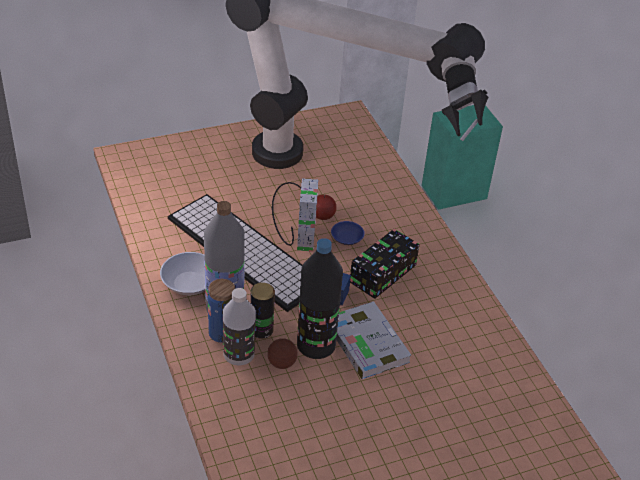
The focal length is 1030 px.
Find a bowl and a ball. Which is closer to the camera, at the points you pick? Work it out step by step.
Bowl: at (347, 232), depth ~ 258.8 cm
Ball: at (282, 353), depth ~ 221.2 cm
Comparison: 221.2 < 258.8
Closer to the camera: ball
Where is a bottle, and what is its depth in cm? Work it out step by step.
Pixel: (319, 302)
Edges: (300, 297), (339, 299)
Span in the image = sqrt((339 - 300)**2 + (299 - 297)**2) = 39 px
Real span ~ 8.2 cm
Distance from the camera = focal length * real span / span in the image = 1030 * 8.2 / 39 = 216.6 cm
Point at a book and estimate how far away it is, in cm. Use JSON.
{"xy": [370, 341], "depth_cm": 229.6}
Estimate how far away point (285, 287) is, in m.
2.417
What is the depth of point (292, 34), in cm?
483.4
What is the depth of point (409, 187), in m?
2.739
